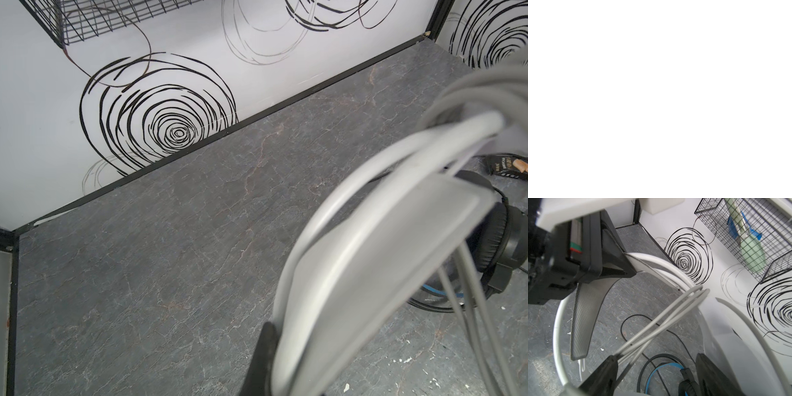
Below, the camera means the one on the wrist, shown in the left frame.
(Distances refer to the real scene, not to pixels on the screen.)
line length point (491, 11) to point (171, 319) - 93.8 cm.
the small dark packet at pixel (509, 166) camera depth - 39.5 cm.
depth reading for point (473, 144) - 5.7 cm.
depth reading for point (511, 177) - 39.8 cm.
camera-to-point (491, 11) distance - 50.6 cm.
